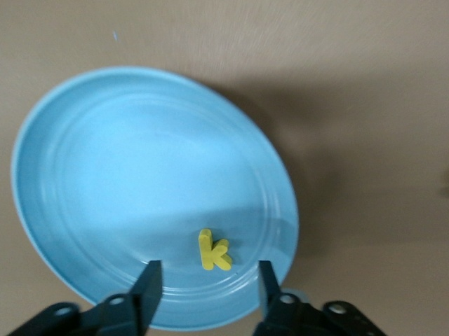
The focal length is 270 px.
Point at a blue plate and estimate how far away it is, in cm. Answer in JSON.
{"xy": [105, 176], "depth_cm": 19.3}
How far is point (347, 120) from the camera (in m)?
0.162
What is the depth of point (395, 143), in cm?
16.3
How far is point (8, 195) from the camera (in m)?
0.224
